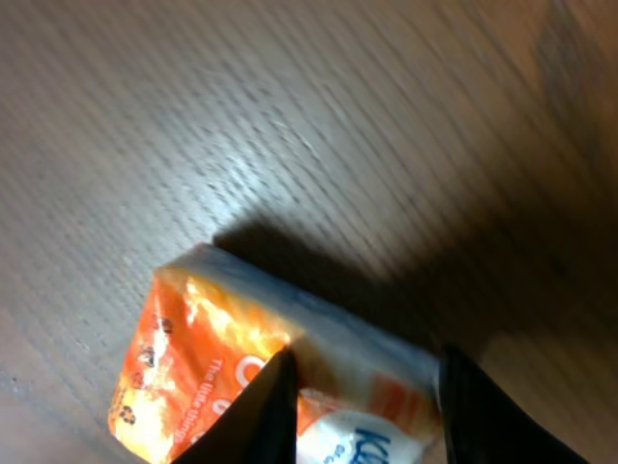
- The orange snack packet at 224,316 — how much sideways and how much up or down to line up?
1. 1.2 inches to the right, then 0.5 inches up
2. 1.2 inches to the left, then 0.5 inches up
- 2
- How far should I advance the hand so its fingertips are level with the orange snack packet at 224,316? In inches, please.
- 0.3 inches
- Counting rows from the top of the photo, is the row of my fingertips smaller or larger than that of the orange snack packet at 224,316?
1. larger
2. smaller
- 1
